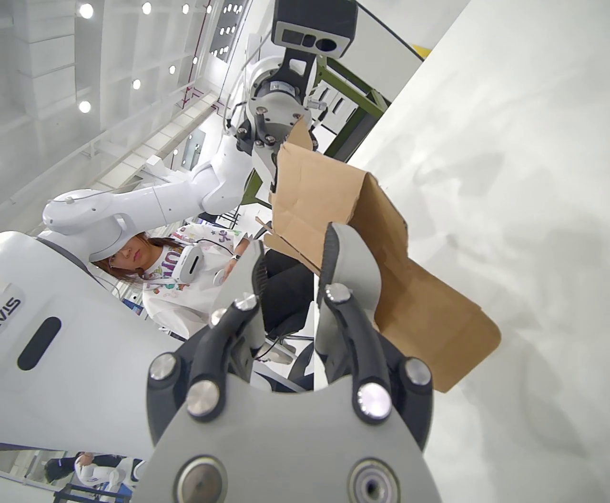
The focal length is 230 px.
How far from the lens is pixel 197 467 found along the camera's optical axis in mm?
47

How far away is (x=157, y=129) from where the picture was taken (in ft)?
18.999

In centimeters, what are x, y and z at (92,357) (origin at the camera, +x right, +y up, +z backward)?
(-29.8, -17.0, -31.4)

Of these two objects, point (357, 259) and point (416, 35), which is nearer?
point (357, 259)

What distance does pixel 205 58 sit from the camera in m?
5.734

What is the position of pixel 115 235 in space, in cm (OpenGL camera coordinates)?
(-37.9, 1.3, -46.6)

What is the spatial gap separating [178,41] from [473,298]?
7.386m

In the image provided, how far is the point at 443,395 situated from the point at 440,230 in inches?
7.03

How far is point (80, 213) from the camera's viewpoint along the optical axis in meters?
0.410

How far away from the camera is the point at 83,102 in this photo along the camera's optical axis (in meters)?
3.832

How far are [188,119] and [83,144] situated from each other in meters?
2.553

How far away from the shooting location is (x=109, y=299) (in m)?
0.375

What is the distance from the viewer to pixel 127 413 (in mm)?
333

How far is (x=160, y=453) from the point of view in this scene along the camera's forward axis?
4.9 cm

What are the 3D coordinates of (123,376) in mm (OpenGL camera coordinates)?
(-272, -213, -341)

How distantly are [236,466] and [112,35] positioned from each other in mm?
6039

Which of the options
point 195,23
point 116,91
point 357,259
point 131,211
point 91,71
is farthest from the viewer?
point 195,23

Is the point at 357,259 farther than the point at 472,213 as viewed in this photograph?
No

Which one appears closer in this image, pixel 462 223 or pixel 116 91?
pixel 462 223

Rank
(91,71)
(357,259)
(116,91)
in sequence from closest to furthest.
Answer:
(357,259)
(91,71)
(116,91)

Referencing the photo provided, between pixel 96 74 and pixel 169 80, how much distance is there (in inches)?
80.10

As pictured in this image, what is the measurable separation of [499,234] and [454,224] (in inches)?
2.04

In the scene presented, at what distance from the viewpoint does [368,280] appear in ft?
0.282
